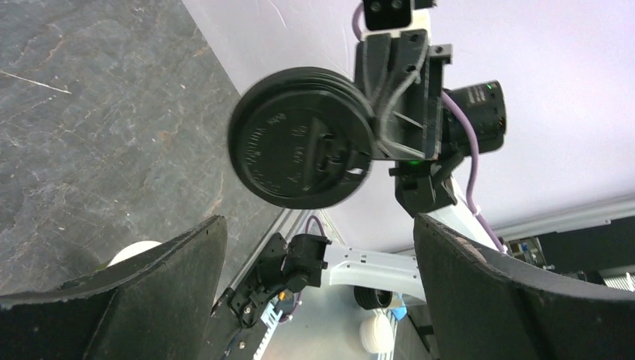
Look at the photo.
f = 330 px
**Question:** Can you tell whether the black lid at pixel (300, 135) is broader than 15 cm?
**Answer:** no

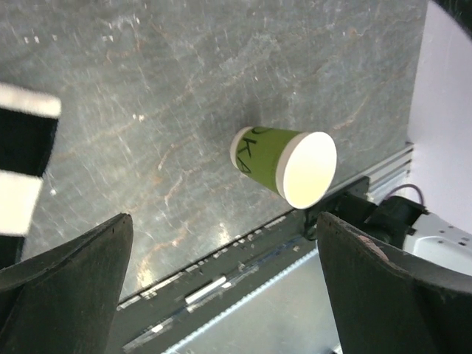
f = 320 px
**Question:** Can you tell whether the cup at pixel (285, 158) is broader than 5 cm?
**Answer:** yes

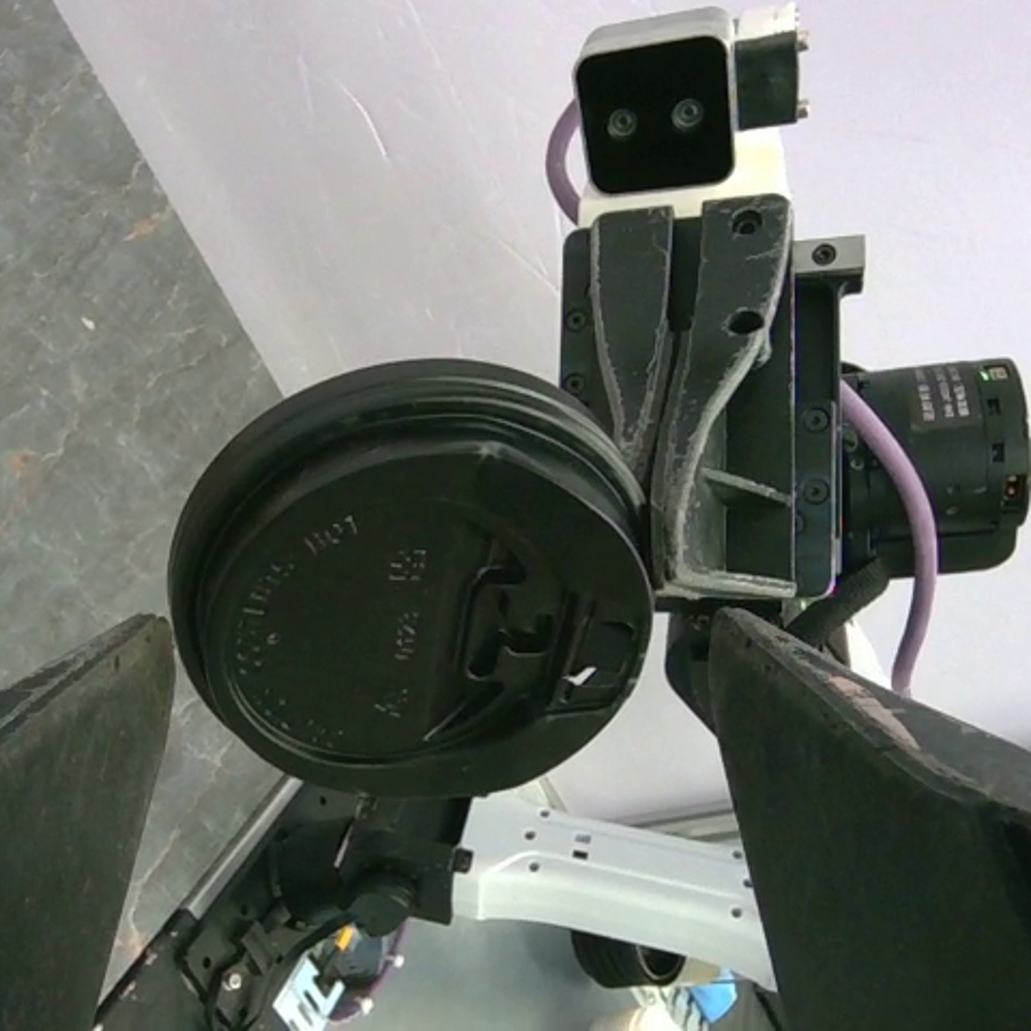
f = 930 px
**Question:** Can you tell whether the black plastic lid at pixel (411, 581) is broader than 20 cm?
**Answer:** no

